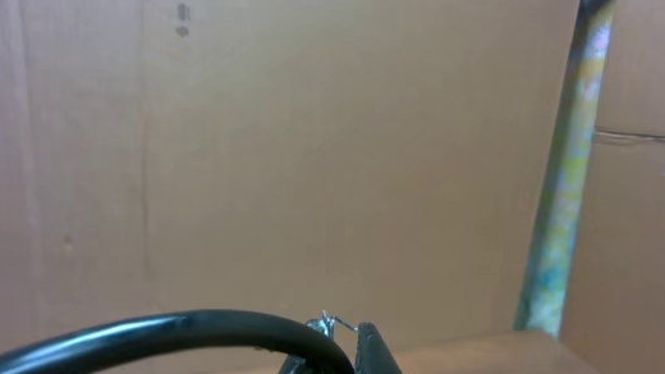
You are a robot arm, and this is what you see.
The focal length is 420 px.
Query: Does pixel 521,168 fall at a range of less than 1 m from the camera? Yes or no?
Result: Yes
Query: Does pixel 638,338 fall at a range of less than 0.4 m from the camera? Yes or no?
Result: No
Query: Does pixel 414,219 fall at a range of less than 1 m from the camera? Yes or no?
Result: Yes
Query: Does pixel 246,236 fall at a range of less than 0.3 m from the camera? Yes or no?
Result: No
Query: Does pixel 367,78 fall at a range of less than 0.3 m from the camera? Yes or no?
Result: No
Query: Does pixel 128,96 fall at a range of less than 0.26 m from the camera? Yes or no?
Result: No
